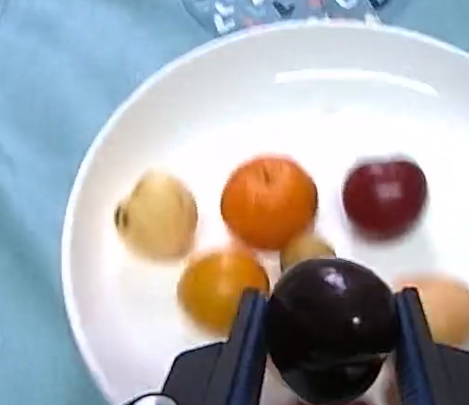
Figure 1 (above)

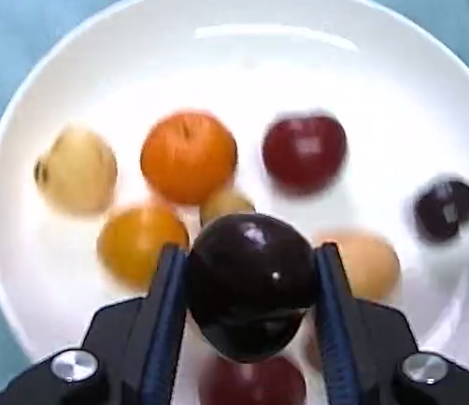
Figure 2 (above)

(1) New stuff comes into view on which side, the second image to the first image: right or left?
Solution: left
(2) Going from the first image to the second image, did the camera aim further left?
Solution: no
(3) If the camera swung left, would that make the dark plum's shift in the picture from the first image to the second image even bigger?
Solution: no
